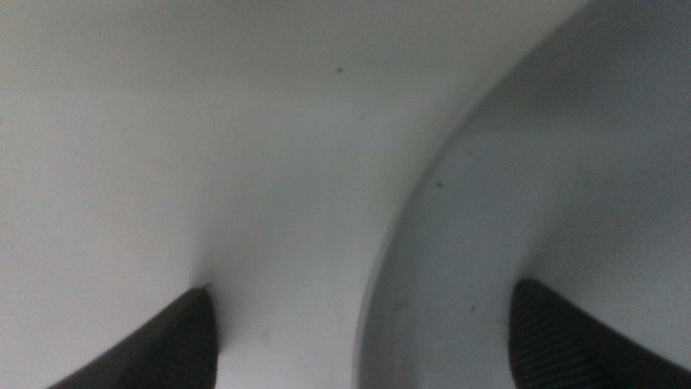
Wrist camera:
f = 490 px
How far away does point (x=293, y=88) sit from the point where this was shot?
10.5 centimeters
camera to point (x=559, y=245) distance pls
12.0 centimeters
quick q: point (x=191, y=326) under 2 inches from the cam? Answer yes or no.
no
